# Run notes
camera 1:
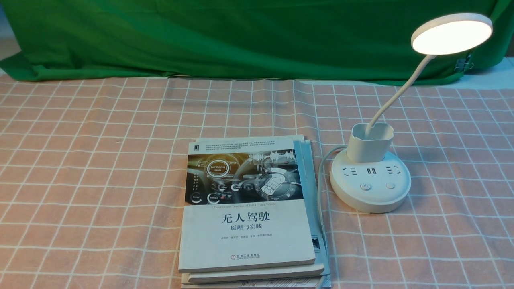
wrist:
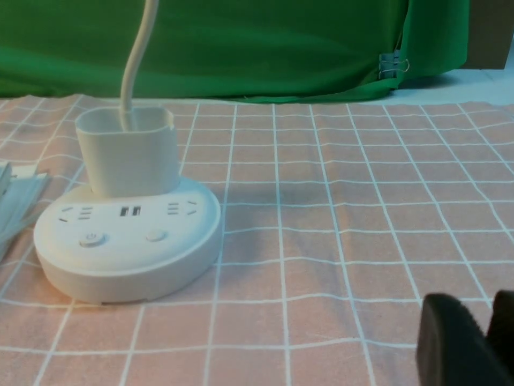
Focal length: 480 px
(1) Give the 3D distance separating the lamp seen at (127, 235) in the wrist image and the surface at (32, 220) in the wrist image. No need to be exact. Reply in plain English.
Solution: The Euclidean distance from the lamp seen at (127, 235) in the wrist image to the surface at (32, 220) in the wrist image measures 11 centimeters.
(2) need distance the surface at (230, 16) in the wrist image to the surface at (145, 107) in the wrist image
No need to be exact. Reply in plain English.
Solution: In the real scene, the surface at (230, 16) in the wrist image and the surface at (145, 107) in the wrist image are separated by 26 centimeters, point to point.
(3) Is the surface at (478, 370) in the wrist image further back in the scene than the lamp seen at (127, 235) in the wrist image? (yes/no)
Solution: no
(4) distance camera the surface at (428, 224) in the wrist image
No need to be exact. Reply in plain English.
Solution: The image puts the surface at (428, 224) in the wrist image at a depth of 41 centimeters.
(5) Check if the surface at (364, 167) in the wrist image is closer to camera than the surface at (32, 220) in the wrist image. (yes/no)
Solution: no
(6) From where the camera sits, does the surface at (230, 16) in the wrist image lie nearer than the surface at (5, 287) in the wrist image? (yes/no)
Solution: no
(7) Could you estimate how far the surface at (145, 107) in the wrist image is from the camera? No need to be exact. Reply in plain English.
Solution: The range from the camera to the surface at (145, 107) in the wrist image is 39 centimeters.
